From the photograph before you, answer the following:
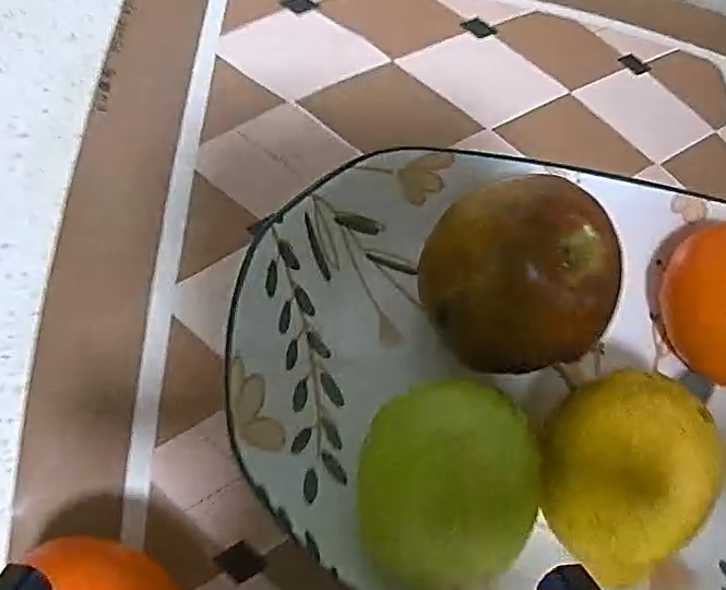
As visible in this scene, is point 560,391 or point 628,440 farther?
point 560,391

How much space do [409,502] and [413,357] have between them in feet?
0.232

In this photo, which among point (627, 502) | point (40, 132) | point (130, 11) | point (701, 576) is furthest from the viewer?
point (130, 11)

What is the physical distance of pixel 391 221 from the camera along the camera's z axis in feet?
0.789

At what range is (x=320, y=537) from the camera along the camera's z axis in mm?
188

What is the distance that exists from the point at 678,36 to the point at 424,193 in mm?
203

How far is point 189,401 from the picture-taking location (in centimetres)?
22.2

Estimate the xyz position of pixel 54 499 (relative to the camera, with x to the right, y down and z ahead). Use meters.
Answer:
(-0.105, 0.069, 0.204)

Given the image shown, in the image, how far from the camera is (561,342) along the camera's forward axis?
194 millimetres

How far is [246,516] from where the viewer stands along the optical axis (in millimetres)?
212

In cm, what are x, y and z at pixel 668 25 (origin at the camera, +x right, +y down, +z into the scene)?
(17.0, -15.2, 32.2)

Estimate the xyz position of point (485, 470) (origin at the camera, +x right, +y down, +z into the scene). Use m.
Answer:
(0.032, 0.045, 0.168)

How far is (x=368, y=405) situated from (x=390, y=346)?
2.2 cm

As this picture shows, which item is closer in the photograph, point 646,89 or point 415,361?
point 415,361

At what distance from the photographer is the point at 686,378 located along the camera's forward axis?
24.4cm

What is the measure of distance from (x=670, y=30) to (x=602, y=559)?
0.284m

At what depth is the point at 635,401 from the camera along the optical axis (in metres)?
0.179

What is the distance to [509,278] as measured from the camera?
188 millimetres

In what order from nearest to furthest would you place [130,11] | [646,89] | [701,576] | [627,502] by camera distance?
[627,502] < [701,576] < [130,11] < [646,89]

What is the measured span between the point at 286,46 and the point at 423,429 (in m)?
0.186

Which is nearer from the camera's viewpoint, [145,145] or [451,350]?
[451,350]

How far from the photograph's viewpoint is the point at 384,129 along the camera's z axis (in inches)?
10.64

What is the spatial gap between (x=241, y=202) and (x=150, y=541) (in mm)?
128
